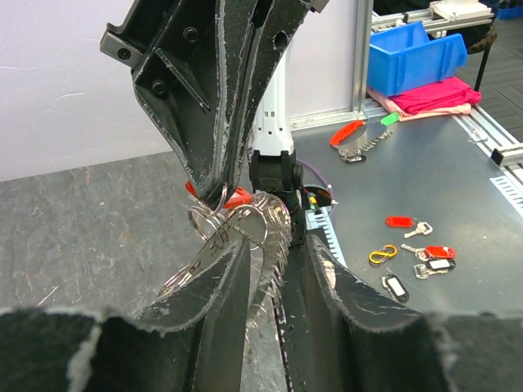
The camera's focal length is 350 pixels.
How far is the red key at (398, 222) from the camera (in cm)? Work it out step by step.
Actual size ~ 5.0 cm
Endpoints: (386, 222), (413, 222)
Apparent size = 413 - 386 = 27 px
Depth = focal length * actual size / apparent size = 350 * 5.0 / 27 = 64.8 cm
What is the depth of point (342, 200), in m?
0.700
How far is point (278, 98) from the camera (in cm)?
53.9
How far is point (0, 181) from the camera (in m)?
0.882
